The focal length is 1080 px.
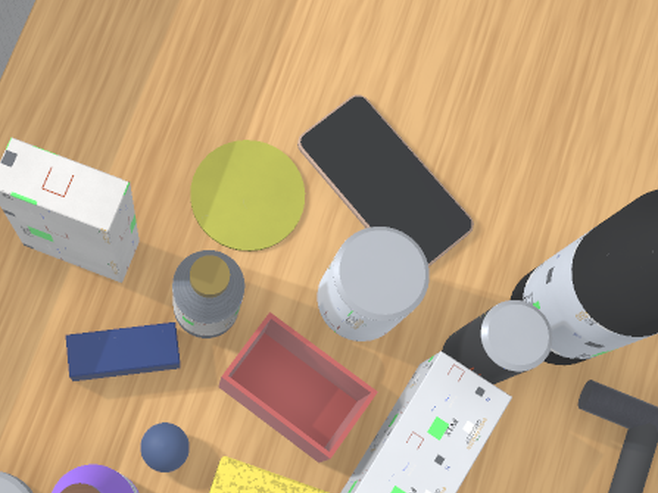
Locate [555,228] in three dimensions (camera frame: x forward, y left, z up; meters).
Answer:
(0.973, -0.199, 0.016)

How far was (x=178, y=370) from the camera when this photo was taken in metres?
0.90

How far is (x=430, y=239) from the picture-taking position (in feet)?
3.11

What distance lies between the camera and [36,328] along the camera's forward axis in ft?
2.92

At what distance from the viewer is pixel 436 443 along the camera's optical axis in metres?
0.83

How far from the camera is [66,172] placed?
0.75m

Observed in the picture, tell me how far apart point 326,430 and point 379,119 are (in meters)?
0.28

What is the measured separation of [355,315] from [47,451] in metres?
0.28

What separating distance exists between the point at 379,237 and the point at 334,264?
0.04 meters

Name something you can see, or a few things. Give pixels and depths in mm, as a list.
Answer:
- hammer (632, 471): 904 mm
- block (122, 352): 863 mm
- bottle (208, 293): 791 mm

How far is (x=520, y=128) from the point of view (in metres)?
0.99

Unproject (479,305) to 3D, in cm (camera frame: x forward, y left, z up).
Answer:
(94.7, -12.9, -5.1)

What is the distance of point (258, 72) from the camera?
97.2 centimetres

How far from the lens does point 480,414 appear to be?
0.84 meters
